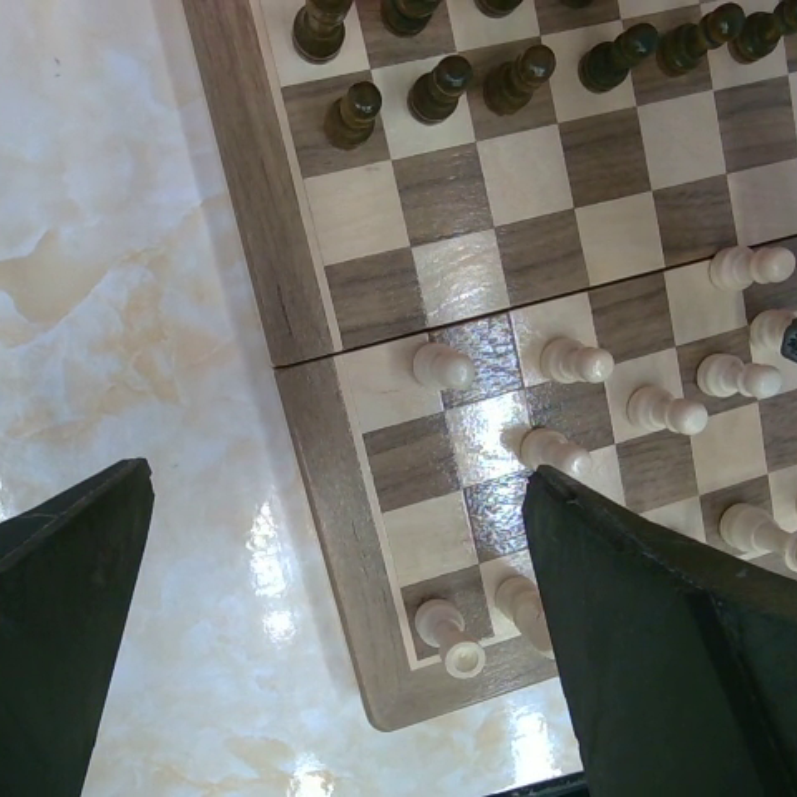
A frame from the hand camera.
1. If the photo were rotated 90 degrees clockwise, which would be further right: the dark pawn near 437,92 or the pale pawn near 440,623?
A) the dark pawn B) the pale pawn
A
2. If the robot collected items in top-down order as shown in the photo, which of the dark pawn near 437,92 or the pale pawn near 440,623 would be collected later?
A) the pale pawn B) the dark pawn
A
